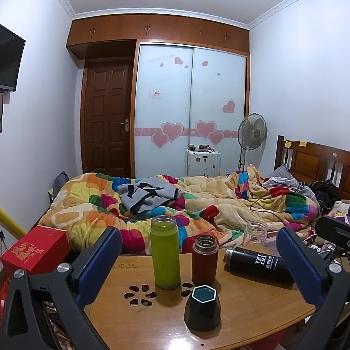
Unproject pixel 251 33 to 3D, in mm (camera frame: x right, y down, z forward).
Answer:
(1013, -2040, 1924)

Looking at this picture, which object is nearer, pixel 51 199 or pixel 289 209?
pixel 289 209

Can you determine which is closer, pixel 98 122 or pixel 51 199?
pixel 51 199

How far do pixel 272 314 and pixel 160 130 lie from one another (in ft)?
7.285

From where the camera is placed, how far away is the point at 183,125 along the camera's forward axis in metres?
2.302

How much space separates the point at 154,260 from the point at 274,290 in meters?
0.301

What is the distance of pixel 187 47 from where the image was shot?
6.576 ft

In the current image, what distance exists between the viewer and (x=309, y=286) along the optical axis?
64 millimetres

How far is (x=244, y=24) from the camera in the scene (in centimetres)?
193.0

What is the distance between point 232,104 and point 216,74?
471mm

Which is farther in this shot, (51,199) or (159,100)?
(159,100)

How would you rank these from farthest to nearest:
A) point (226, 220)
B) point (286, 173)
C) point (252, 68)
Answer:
point (252, 68) → point (286, 173) → point (226, 220)

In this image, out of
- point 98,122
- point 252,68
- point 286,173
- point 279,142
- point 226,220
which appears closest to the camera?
point 226,220

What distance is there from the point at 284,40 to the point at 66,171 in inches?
124.98

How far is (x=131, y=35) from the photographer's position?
71.79 inches

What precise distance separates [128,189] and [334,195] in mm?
1285

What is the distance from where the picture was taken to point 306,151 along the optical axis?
1307 mm

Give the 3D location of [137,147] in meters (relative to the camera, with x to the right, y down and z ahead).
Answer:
(-0.479, -0.346, 2.305)

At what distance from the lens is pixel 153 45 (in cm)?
195.3

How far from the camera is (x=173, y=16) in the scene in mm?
1807

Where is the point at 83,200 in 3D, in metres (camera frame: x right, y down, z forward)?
(-0.540, 0.144, 0.995)

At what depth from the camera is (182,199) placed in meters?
1.004

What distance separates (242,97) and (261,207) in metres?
1.862
